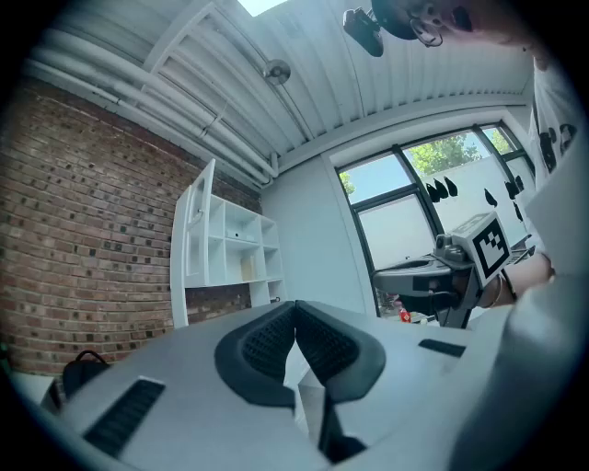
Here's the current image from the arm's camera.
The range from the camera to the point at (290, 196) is 2.0 meters.
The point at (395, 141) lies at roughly 1.5 meters from the camera.
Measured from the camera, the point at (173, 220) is 1.0 meters away.
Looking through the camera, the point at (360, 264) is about 1.4 meters away.
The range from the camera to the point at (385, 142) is 1.5 meters.
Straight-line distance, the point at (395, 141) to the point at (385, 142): 0.2 meters.
